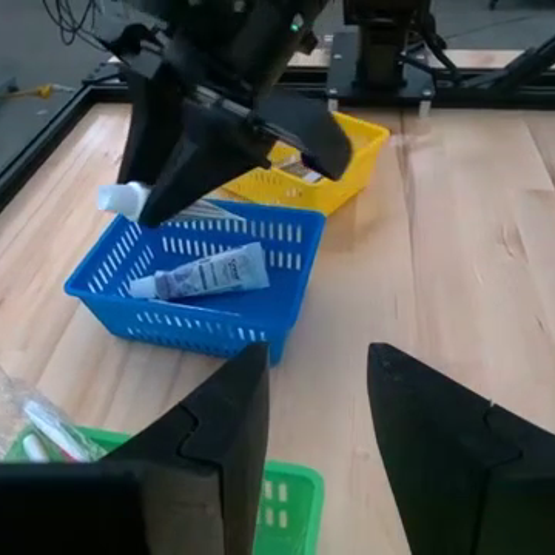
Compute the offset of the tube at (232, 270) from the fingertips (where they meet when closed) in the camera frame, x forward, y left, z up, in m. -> (0.264, 0.042, 0.028)
